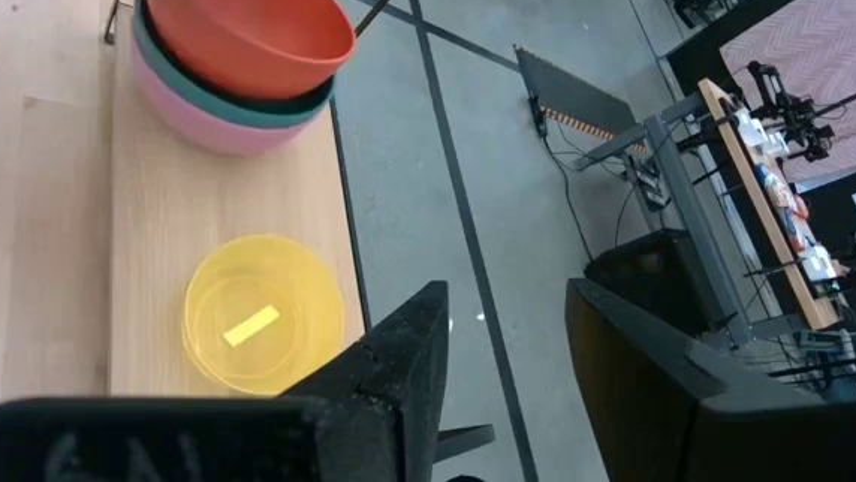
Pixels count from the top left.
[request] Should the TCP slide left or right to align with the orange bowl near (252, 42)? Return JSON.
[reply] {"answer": "left"}
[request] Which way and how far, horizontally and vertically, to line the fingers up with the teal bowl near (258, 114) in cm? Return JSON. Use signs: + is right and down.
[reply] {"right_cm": -15.5, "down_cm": -0.3}
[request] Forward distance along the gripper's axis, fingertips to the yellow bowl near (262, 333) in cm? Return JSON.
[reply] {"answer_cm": 22.8}
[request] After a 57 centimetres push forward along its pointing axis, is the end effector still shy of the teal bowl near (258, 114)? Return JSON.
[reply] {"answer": false}
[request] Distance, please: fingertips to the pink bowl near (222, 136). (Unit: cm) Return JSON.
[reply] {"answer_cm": 32.0}
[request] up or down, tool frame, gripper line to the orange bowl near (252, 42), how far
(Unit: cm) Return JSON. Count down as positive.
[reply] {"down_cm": -5.2}
